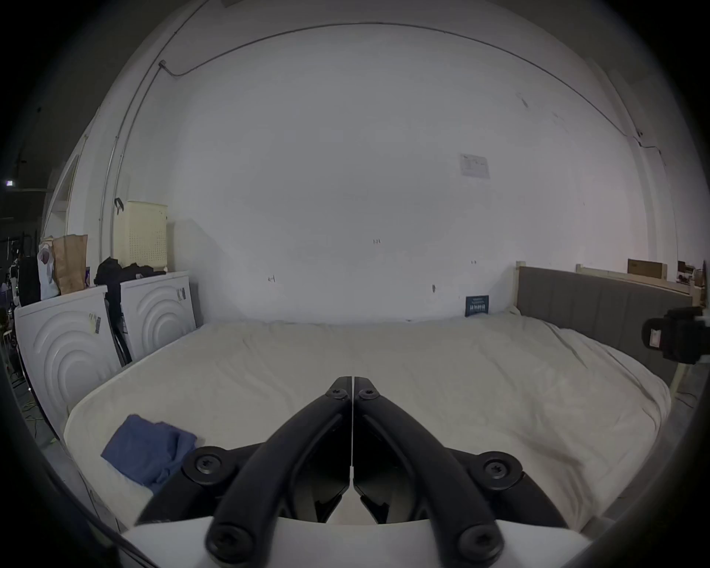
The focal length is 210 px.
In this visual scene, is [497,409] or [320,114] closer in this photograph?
[497,409]

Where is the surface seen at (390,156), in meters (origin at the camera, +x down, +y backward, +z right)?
(-0.770, -1.098, 0.211)

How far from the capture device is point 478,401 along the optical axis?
431 mm

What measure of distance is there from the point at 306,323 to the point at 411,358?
2.397 feet

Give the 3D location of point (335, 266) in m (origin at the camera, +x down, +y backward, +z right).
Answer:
(-0.109, -1.197, -0.111)

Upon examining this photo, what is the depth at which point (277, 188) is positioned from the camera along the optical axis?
1.14 m

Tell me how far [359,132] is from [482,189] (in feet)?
2.79

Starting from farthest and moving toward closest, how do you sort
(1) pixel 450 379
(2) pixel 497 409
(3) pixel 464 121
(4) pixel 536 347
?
(3) pixel 464 121 → (4) pixel 536 347 → (1) pixel 450 379 → (2) pixel 497 409

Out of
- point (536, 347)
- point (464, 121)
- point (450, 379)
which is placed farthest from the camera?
point (464, 121)

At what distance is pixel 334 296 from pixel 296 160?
0.87 metres

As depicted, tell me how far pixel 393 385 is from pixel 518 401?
14.15 inches

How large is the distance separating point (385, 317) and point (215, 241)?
1226 millimetres

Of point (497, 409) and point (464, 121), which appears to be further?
point (464, 121)

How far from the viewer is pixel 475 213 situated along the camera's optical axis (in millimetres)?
1125

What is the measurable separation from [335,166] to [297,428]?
1.30 meters

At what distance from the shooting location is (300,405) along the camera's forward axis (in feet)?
1.54

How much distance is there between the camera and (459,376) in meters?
0.56

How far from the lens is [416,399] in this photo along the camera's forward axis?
1.573 feet

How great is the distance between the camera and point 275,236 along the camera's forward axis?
1.19 metres

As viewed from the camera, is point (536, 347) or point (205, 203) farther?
point (205, 203)

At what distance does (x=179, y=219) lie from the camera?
118.7 centimetres

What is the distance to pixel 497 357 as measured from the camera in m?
0.62

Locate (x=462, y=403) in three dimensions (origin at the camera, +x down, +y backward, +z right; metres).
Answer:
(0.302, -0.437, 0.271)
